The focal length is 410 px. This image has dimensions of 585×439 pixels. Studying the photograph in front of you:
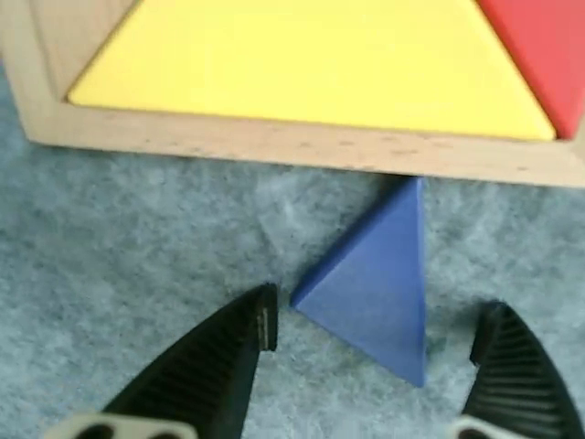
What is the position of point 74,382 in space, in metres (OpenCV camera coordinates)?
(-0.078, 0.056, 0.141)

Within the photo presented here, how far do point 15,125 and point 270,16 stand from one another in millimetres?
66

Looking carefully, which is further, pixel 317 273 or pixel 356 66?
pixel 317 273

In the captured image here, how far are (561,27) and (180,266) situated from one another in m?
0.098

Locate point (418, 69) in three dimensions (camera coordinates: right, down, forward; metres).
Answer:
(0.020, -0.027, 0.074)

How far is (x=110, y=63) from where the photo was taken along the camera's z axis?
0.079m

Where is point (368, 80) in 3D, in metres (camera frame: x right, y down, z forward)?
(0.012, -0.025, 0.075)

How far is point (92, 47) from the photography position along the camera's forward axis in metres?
0.078

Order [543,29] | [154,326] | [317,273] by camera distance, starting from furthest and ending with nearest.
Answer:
[154,326] > [317,273] > [543,29]

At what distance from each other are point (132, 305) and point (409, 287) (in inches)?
3.13

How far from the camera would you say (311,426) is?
0.470ft

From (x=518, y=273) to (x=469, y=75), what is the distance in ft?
0.181

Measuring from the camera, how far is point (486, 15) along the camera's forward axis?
0.225 feet

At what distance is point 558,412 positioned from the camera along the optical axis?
0.076 m

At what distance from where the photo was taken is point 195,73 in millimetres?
78

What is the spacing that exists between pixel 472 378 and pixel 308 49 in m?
0.103

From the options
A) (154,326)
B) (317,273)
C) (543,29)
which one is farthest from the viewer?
(154,326)

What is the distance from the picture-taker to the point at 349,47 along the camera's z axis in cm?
7.3

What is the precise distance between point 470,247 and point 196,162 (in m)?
0.069

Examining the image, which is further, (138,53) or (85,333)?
(85,333)

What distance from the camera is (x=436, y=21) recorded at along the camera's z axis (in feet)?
0.229

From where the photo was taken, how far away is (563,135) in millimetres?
78

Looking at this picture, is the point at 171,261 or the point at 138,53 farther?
the point at 171,261
